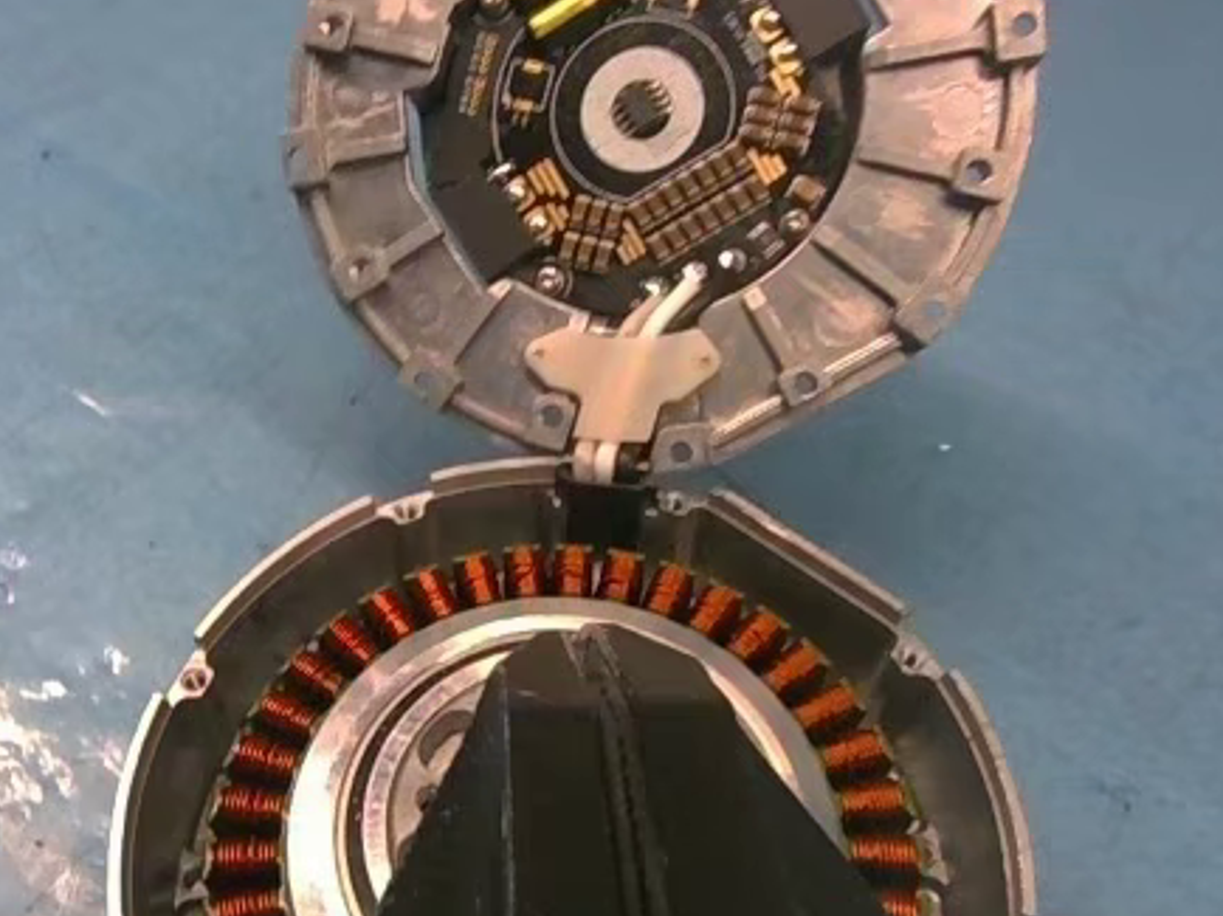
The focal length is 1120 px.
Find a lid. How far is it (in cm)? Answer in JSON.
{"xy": [655, 147], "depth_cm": 14.5}
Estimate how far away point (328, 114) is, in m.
0.146
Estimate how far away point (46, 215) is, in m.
0.234
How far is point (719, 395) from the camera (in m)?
0.143
